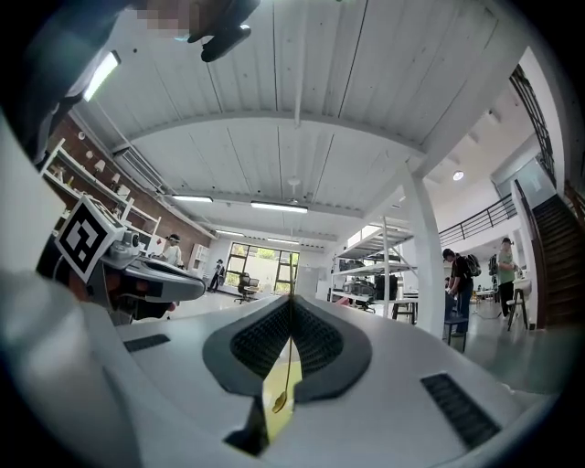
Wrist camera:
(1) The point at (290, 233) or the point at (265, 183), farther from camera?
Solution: The point at (290, 233), I'd say.
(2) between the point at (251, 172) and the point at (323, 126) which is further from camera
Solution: The point at (251, 172) is further.
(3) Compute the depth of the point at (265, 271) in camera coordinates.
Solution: 17.1 feet or so.
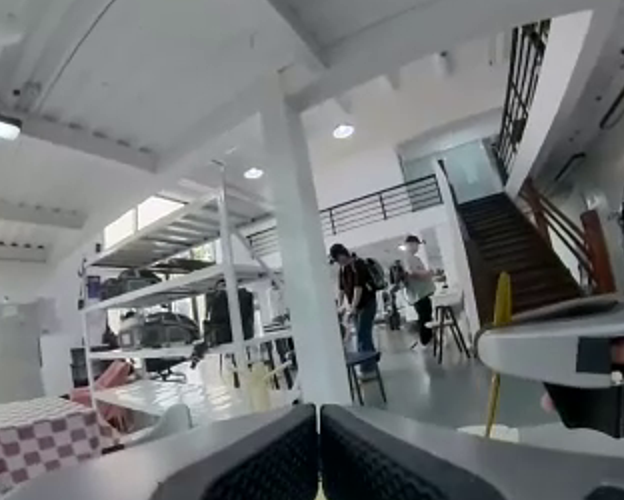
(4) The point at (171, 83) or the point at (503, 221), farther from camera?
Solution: The point at (503, 221), I'd say.
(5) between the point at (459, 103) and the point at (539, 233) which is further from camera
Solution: The point at (459, 103) is further.
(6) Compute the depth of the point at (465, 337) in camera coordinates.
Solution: 10.9 feet or so.
